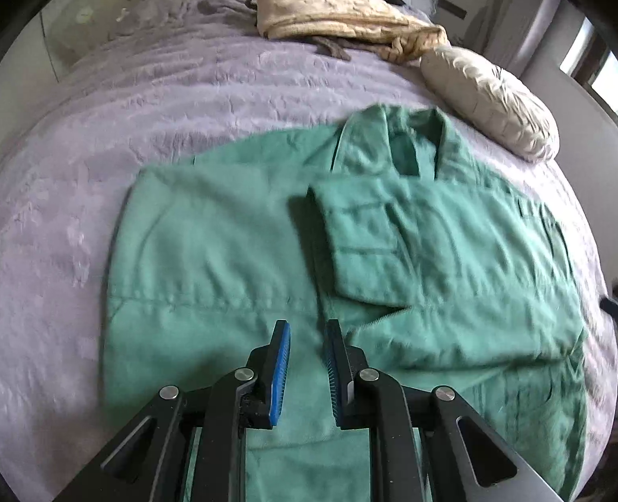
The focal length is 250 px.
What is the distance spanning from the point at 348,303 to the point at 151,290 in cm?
12.7

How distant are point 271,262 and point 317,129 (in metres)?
0.132

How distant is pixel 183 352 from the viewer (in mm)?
123

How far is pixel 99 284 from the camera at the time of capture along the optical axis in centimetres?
13.9

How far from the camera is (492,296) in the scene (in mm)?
159

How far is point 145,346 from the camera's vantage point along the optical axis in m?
0.118

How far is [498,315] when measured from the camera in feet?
0.495

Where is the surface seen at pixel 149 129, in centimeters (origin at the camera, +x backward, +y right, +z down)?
(-21.0, -17.7, -13.8)

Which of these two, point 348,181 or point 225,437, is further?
point 348,181

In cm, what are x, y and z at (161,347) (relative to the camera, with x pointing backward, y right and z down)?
(-12.1, -8.9, 5.7)

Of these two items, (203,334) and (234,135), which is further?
(234,135)

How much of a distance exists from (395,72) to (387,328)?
1.612ft

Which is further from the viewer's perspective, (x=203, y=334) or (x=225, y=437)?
(x=203, y=334)

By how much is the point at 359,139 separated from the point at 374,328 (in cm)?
16.0

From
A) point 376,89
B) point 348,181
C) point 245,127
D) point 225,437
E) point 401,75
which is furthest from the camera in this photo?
point 401,75

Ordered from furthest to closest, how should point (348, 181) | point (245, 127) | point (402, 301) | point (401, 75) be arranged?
point (401, 75) → point (245, 127) → point (348, 181) → point (402, 301)

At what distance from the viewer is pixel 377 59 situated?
1.322ft

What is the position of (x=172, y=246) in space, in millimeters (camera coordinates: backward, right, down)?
(-148, -92, -4)

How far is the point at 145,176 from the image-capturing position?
0.554 feet

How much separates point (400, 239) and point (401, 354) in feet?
0.261

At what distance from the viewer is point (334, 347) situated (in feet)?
0.283

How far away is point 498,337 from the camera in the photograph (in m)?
0.141

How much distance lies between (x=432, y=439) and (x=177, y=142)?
27.6cm
